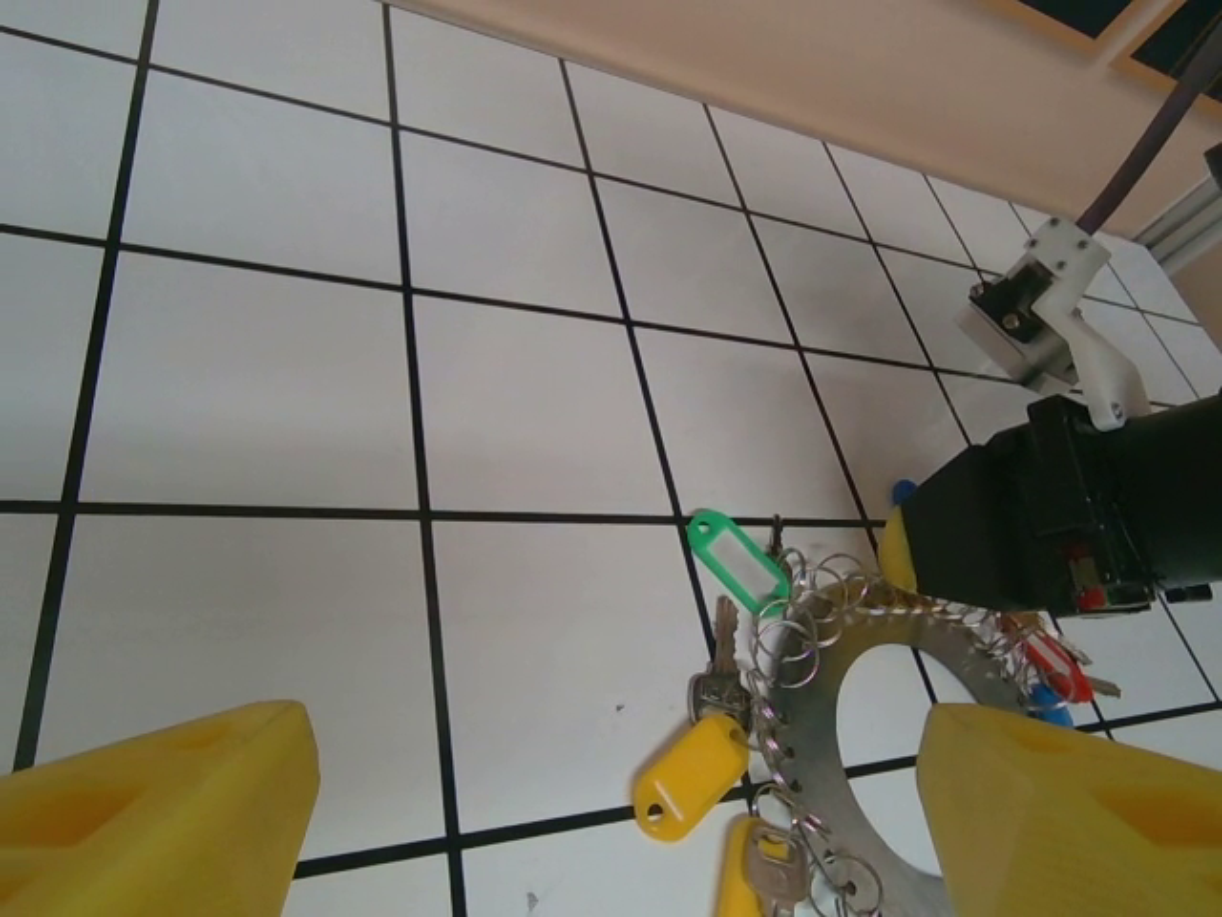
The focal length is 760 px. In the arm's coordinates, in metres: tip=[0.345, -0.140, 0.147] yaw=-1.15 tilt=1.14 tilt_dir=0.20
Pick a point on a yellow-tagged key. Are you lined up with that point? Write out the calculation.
Yellow-tagged key: at (690, 774)
Where the gripper would land, going straight down: (389, 876)
Error right in the picture ~ 0.088 m
Error up in the picture ~ 0.033 m
Picture right, in the arm's axes = (cos(yaw), sin(yaw)) = (cos(-1.15), sin(-1.15)) = (0.408, -0.913)
Picture up, in the arm's axes = (-sin(yaw), cos(yaw)) = (0.913, 0.408)
Move = error right * picture right + error up * picture up = 0.088 * (0.408, -0.913) + 0.033 * (0.913, 0.408) = (0.066, -0.067) m
New position = tip + move = (0.345, -0.140) + (0.066, -0.067) = (0.411, -0.207) m
Distance to move = sqrt(0.066**2 + (-0.067)**2) = 0.094 m
Lined up (within 0.02 m)? 0.094 >= 0.02, so no
